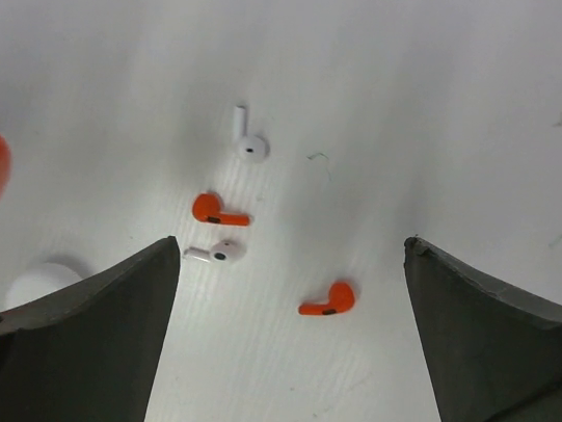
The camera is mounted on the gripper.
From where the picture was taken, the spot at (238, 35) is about twenty-two centimetres away.
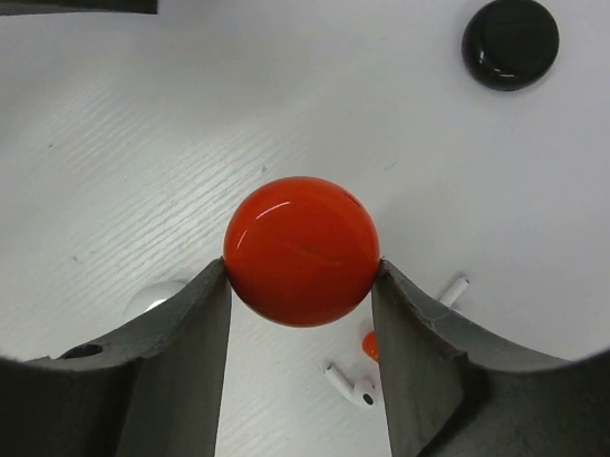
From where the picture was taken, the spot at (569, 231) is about twenty-three centimetres away.
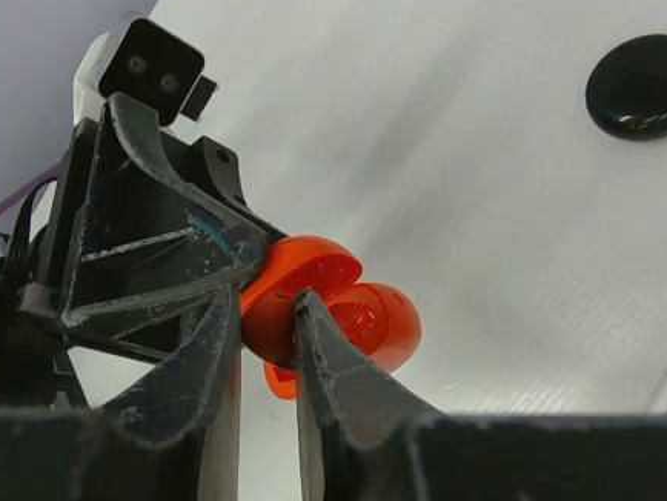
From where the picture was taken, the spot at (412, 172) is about thirty-six centimetres away.
